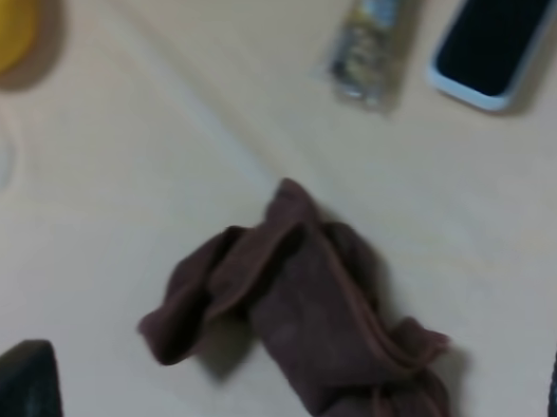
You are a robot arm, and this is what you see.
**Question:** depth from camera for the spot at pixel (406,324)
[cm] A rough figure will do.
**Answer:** 38 centimeters.

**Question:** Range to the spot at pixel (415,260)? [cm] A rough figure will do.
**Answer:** 42 centimeters.

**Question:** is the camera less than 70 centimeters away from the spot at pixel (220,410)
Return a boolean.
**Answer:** True

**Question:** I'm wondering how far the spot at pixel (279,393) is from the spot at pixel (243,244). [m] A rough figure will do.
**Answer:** 0.10 meters.

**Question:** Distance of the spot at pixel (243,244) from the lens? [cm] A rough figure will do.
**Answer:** 38 centimeters.

